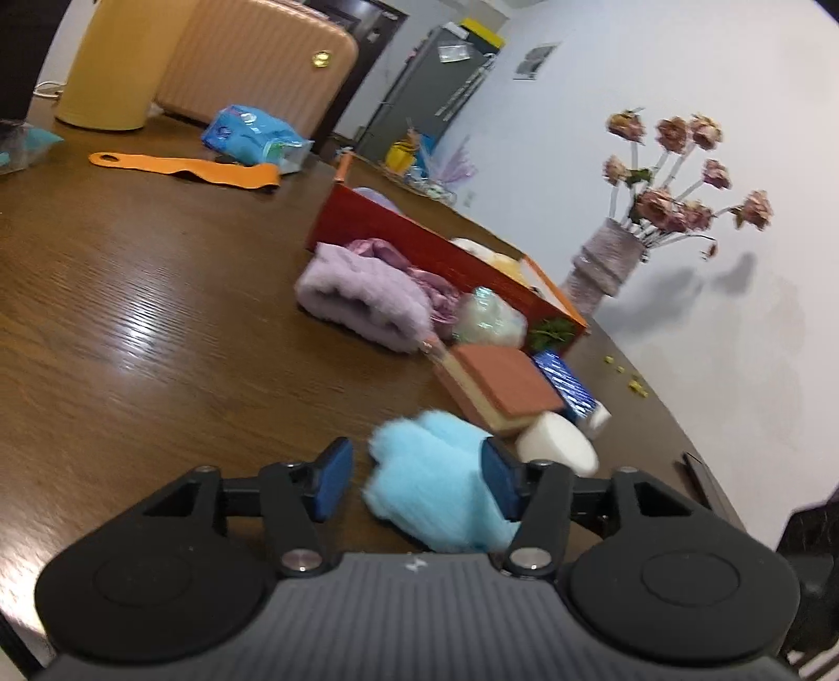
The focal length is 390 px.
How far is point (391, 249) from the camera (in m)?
0.316
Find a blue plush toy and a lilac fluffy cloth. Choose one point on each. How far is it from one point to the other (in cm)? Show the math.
Blue plush toy: at (426, 485), depth ≈ 16.4 cm
Lilac fluffy cloth: at (362, 294), depth ≈ 26.1 cm
Difference across the image ≈ 10.5 cm
Depth difference = 26.1 − 16.4 = 9.7 cm
Straight-line distance = √(difference across the image² + depth difference²) = √(10.5² + 9.7²) = 14.3 cm
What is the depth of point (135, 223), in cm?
22.8
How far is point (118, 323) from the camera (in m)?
0.163
